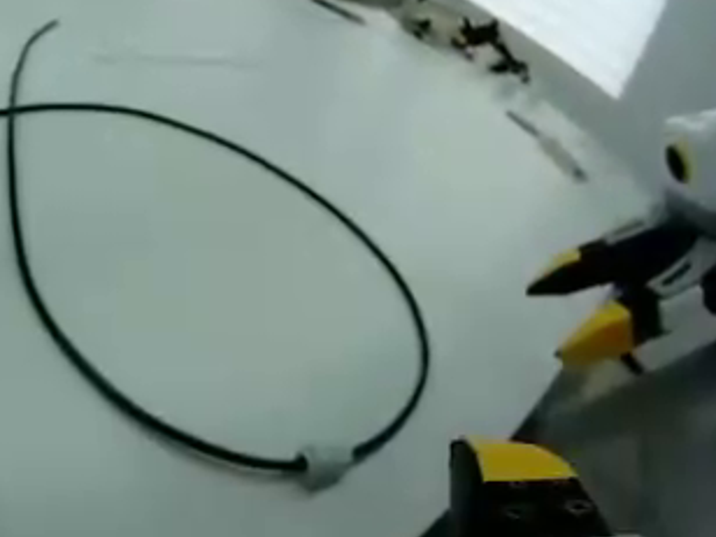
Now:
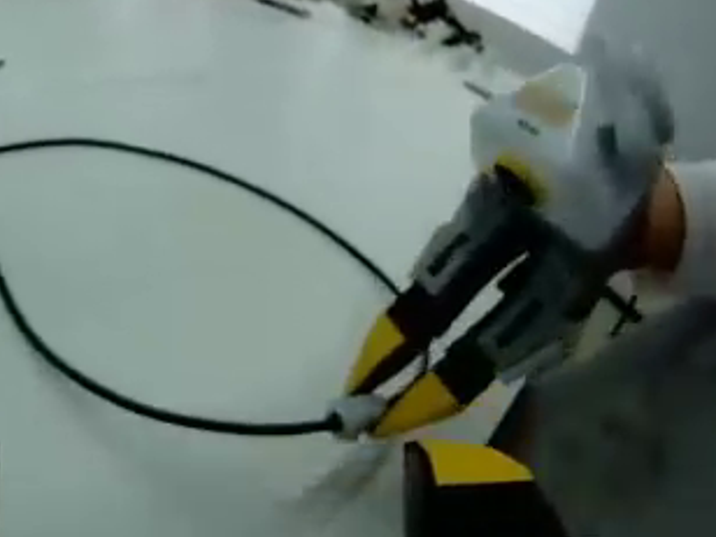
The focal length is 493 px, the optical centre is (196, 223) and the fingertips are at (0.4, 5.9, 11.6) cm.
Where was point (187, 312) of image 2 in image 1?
[210, 296]
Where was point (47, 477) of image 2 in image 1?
[33, 445]
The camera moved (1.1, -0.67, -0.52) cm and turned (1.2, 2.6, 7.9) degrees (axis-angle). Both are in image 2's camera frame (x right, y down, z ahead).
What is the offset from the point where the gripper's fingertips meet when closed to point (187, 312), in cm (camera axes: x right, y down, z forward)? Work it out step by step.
In image 1: (210, 296)
Lens distortion: too large to triangulate
Estimated depth ≈ 33.1 cm
Right of the camera = (x − centre x) × depth / focal length = (187 − 196) × 33.1 / 493 = -0.6 cm
Down from the camera = (y − centre y) × depth / focal length = (312 − 223) × 33.1 / 493 = 6.0 cm
From the fingertips = (right, down, depth) − fingertips = (-0.6, 6.0, 33.1) − (0.4, 5.9, 11.6) = (-1.0, 0.1, 21.5) cm
If I closed now, would that point be between the fingertips? no
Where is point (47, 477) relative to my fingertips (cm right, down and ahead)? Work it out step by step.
In image 1: (33, 445)
Lens distortion: too large to triangulate
Estimated depth ≈ 21.7 cm
Right of the camera ≈ -7.5 cm
Down from the camera ≈ 12.8 cm
From the fingertips = (right, down, depth) − fingertips = (-7.5, 12.8, 21.7) − (0.4, 5.9, 11.6) = (-7.9, 6.9, 10.1) cm
If I closed now, would that point be between the fingertips? no
